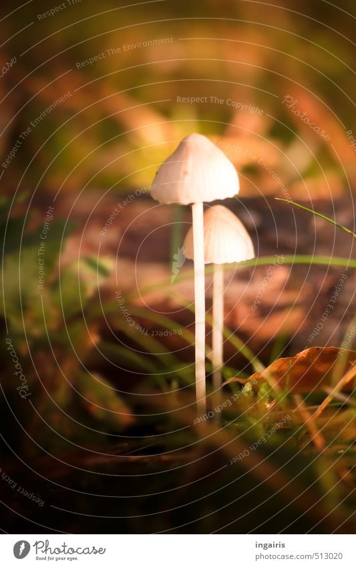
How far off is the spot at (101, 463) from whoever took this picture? 21.0 centimeters
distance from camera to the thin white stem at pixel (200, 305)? 21.3 centimeters
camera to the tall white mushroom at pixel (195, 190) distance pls 19.9 centimeters
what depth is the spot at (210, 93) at 23.4 centimeters
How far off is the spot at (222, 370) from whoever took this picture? 22.4 centimeters
